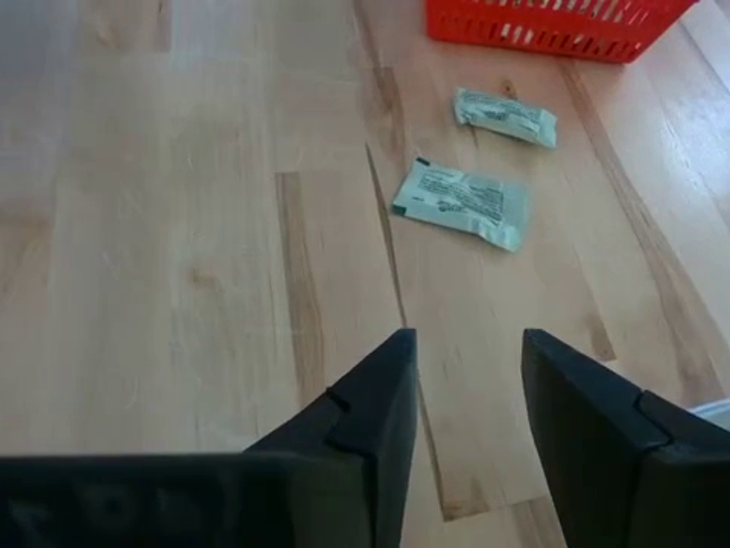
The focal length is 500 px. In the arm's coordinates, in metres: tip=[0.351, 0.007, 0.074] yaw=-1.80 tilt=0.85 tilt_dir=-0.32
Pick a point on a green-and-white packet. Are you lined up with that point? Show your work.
Green-and-white packet: at (452, 198)
Where the gripper would land if it went straight down: (437, 429)
Offset right in the image ≈ 0.006 m
Offset up in the image ≈ 0.102 m
Image right, in the arm's axes = (cos(yaw), sin(yaw)) = (cos(-1.80), sin(-1.80)) = (-0.227, -0.974)
Image up, in the arm's axes = (-sin(yaw), cos(yaw)) = (0.974, -0.227)
Move = offset right · image right + offset up · image up = 0.006 · (-0.227, -0.974) + 0.102 · (0.974, -0.227) = (0.098, -0.029) m
Target = tip + move = (0.351, 0.007) + (0.098, -0.029) = (0.449, -0.022) m
Length of the move = √(0.098² + (-0.029)²) = 0.102 m
Lined up (within 0.02 m)? 0.102 ≥ 0.02, so no
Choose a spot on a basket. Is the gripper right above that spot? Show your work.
Basket: at (586, 29)
Where the gripper would land if it went straight down: (437, 429)
Offset right in the image ≈ 0.078 m
Offset up in the image ≈ 0.206 m
Image right, in the arm's axes = (cos(yaw), sin(yaw)) = (cos(-1.80), sin(-1.80)) = (-0.227, -0.974)
Image up, in the arm's axes = (-sin(yaw), cos(yaw)) = (0.974, -0.227)
Move = offset right · image right + offset up · image up = 0.078 · (-0.227, -0.974) + 0.206 · (0.974, -0.227) = (0.183, -0.123) m
Target = tip + move = (0.351, 0.007) + (0.183, -0.123) = (0.534, -0.116) m
Length of the move = √(0.183² + (-0.123)²) = 0.220 m
Lined up (within 0.02 m)? 0.220 ≥ 0.02, so no
